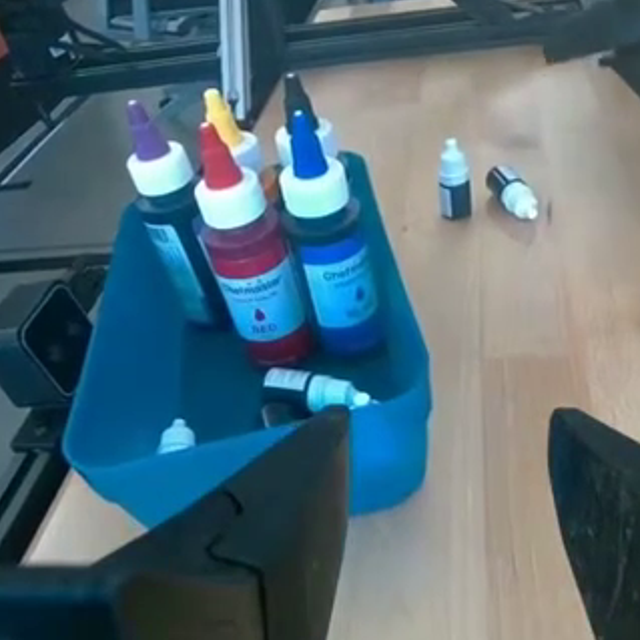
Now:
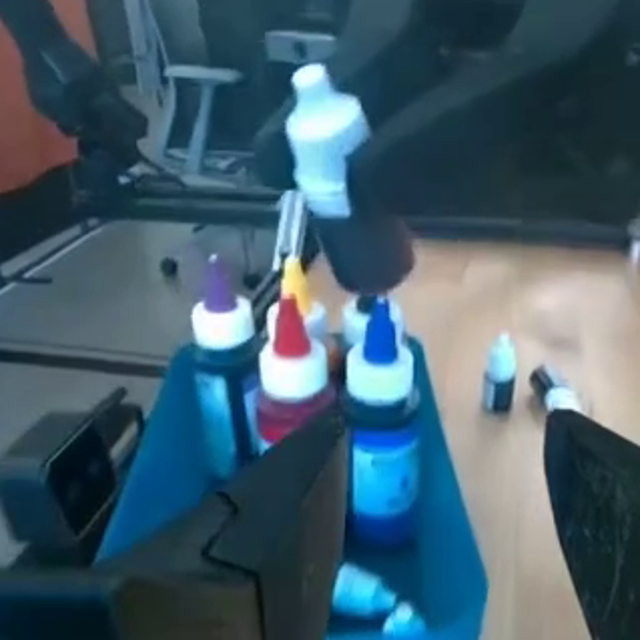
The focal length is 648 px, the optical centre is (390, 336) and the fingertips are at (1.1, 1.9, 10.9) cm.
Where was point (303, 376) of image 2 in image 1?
[241, 204]
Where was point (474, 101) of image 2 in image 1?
out of view
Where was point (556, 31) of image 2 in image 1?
out of view
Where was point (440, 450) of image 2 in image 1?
[387, 253]
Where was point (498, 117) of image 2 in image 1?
out of view
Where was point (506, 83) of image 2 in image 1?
out of view
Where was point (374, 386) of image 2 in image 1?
[311, 201]
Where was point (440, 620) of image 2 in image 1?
[394, 393]
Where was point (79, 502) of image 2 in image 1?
[63, 362]
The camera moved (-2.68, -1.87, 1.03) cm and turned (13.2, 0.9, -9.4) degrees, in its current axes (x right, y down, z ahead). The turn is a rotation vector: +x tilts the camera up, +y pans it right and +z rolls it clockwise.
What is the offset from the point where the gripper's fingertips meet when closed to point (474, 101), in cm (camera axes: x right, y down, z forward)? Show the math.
In image 1: out of view, so can't triangulate
Depth by eye ≈ 12.9 cm
Right of the camera = (x − centre x) × depth / focal length = (474 − 390) × 12.9 / 648 = 1.7 cm
Down from the camera = (y − centre y) × depth / focal length = (101 − 336) × 12.9 / 648 = -4.7 cm
Offset = (right, down, depth) − fingertips = (1.7, -4.7, 12.9) − (1.1, 1.9, 10.9) = (0.6, -6.6, 2.0) cm
Is that point where the fingertips would close? no
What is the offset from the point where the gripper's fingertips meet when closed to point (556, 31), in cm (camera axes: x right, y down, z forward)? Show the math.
In image 1: out of view, so can't triangulate
Depth by eye ≈ 13.3 cm
Right of the camera = (x − centre x) × depth / focal length = (556 − 390) × 13.3 / 648 = 3.4 cm
Down from the camera = (y − centre y) × depth / focal length = (31 − 336) × 13.3 / 648 = -6.3 cm
Offset = (right, down, depth) − fingertips = (3.4, -6.3, 13.3) − (1.1, 1.9, 10.9) = (2.3, -8.2, 2.4) cm
Is that point where the fingertips would close? no
